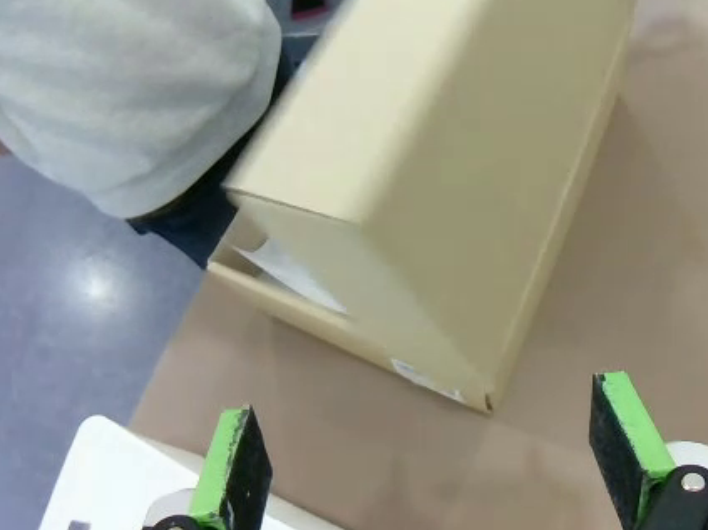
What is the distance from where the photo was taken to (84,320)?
5.761 feet

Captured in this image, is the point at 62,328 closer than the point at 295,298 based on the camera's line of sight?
No

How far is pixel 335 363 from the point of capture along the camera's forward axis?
1.651ft

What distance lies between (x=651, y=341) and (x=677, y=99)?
243 mm

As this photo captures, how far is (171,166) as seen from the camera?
2.247ft

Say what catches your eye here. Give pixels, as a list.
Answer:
- lid (466, 122)

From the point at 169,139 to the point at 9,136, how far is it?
0.600 feet

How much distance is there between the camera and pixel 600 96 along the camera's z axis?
42.2 centimetres

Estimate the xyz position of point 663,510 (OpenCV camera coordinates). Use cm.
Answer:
(5.0, 4.1, 8.5)

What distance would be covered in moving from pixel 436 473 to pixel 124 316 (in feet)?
4.83

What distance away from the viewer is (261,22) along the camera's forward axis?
68.0cm

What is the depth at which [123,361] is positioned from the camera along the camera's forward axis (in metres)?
1.67

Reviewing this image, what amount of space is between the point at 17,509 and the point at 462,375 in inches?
71.71

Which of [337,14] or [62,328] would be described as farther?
[62,328]

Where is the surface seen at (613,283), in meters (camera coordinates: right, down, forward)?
(0.211, 0.016, 0.466)

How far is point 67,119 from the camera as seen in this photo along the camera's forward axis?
556 mm

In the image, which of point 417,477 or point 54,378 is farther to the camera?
point 54,378

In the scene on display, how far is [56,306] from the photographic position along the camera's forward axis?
1.81 meters
